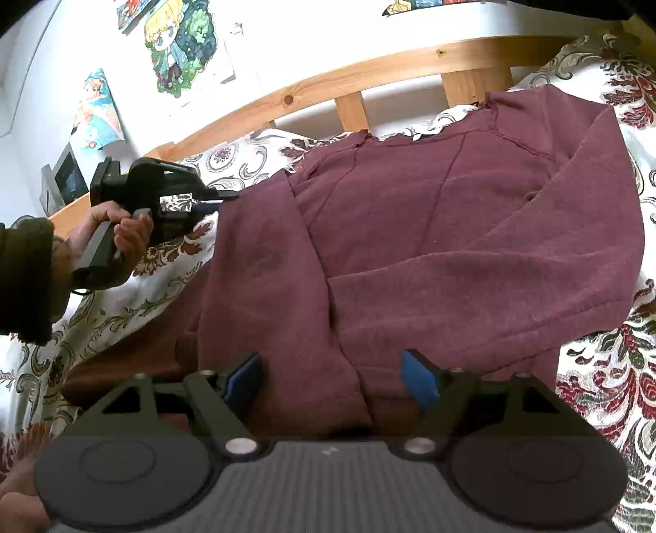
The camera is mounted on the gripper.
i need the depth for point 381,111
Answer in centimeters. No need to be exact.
Looks like 47 centimeters.
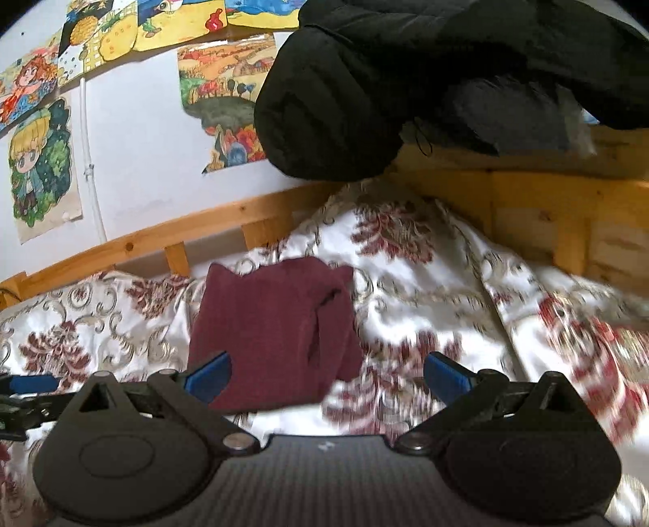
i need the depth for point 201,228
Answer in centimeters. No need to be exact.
Looks like 63 centimeters.
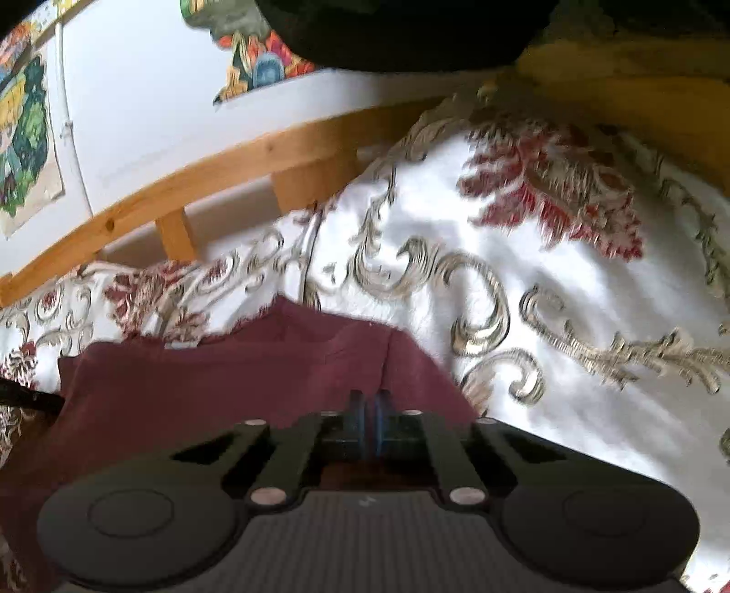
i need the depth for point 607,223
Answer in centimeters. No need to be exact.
Looks like 18 centimeters.
